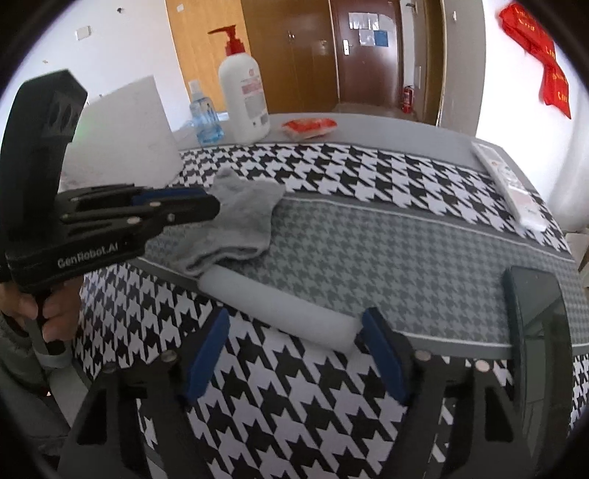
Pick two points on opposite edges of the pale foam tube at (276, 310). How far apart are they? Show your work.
True size ≈ 2.2 cm
Edge pixels: (271, 326), (284, 292)
Apparent size = sqrt((284 - 271)^2 + (326 - 292)^2) = 36 px
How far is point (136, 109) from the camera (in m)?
0.182
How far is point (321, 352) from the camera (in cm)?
11.5
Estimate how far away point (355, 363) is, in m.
0.107
